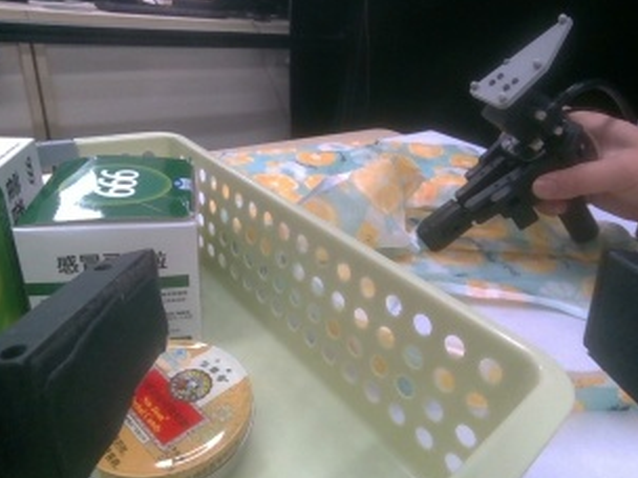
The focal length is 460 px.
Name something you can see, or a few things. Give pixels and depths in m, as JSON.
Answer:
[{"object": "pale yellow perforated basket", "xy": [389, 332], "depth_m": 0.192}, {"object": "bag", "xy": [515, 263], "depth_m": 0.354}, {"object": "round tin", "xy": [183, 409], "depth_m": 0.182}]

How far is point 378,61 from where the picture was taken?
1.38m

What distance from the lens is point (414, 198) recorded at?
42.4 centimetres

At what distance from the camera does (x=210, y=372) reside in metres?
0.20

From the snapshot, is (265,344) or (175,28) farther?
(175,28)

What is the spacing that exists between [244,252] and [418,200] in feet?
0.69

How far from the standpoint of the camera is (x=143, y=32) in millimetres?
1063

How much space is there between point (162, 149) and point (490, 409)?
0.26 meters

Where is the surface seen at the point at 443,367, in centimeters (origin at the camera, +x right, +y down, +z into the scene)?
(4.7, 4.8, 16.9)

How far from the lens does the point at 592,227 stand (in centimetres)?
36.0

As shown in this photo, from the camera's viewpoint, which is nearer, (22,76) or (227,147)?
(22,76)

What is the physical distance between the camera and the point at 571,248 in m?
0.38

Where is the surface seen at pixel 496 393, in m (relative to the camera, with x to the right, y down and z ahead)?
(0.061, 0.053, 0.154)

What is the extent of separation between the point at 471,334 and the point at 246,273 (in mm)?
148

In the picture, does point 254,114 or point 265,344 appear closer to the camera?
point 265,344

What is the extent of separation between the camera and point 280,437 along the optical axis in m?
0.20

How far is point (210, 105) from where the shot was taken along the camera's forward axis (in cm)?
165.3

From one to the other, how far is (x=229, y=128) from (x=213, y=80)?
0.19 meters
